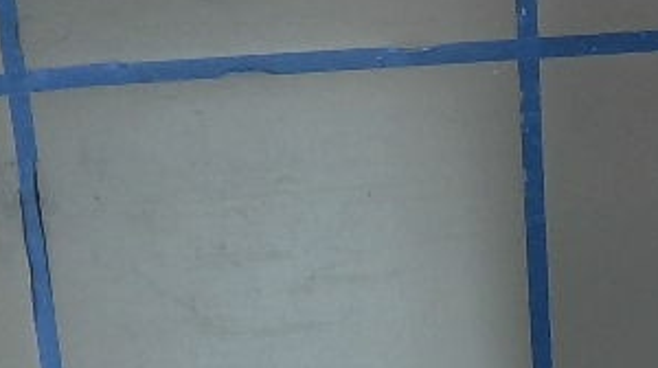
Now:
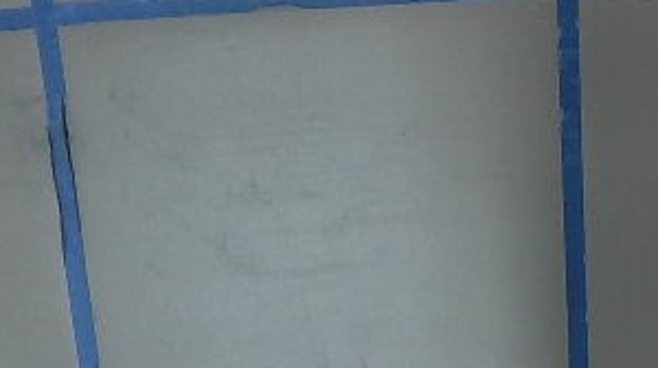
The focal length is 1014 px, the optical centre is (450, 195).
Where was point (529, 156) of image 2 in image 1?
[493, 216]
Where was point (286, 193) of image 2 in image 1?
[254, 254]
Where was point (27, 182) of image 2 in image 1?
out of view
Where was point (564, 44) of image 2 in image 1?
[526, 108]
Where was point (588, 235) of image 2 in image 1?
[553, 293]
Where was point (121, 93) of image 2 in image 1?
[92, 157]
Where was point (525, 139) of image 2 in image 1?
[489, 199]
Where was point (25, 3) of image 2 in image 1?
out of view
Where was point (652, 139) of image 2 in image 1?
[613, 198]
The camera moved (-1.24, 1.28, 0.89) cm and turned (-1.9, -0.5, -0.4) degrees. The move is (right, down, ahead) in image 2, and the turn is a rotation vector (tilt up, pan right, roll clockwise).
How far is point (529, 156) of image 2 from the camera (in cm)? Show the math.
In image 1: (493, 216)
Lens distortion: small
Corrected for the turn = (493, 216) rotated by (1.9, 0.5, 0.4) degrees = (502, 183)
Parallax in x = 502 - 529 = -27 px
Pixels from centre = 502 - 450 = 52 px
Depth = (focal length * move right - pixels from centre * move ahead) / parallax = (1014 * (-1.24) - 52 * 0.89) / (-27) = (-1257.36 - 46.28) / (-27) = -1303.64 / (-27) = 48.3 cm
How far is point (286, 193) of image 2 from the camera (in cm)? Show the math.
In image 1: (254, 254)
Lens distortion: small
Corrected for the turn = (254, 254) rotated by (1.9, 0.5, 0.4) degrees = (263, 219)
Parallax in y = 219 - 193 = 26 px
Pixels from centre = 219 - 195 = 24 px
Depth = (focal length * move down - pixels from centre * move ahead) / parallax = (1014 * 1.28 - 24 * 0.89) / 26 = (1297.92 - 21.36) / 26 = 1276.56 / 26 = 49.1 cm
